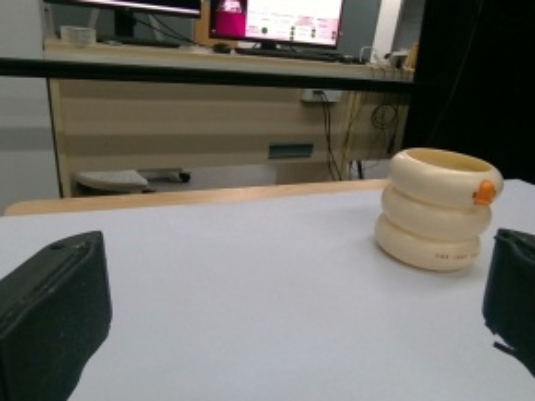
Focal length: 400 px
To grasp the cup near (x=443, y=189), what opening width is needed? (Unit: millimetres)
98mm
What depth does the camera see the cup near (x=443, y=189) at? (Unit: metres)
0.35m
